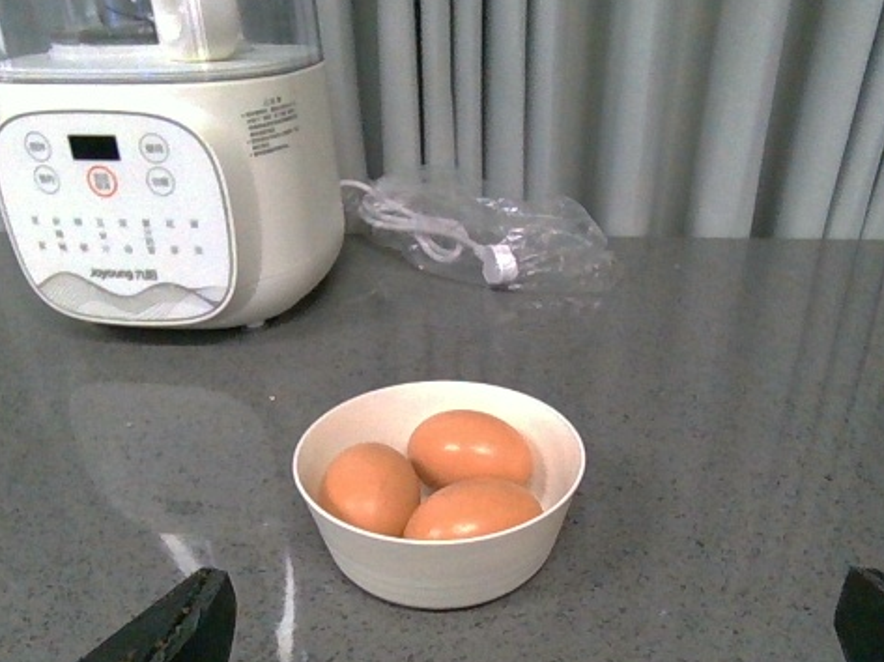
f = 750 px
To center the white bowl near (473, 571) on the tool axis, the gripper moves 0.1 inches left and 4.6 inches down.
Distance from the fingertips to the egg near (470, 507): 7.0 inches.
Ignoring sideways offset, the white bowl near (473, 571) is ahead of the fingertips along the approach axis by 5.3 inches.
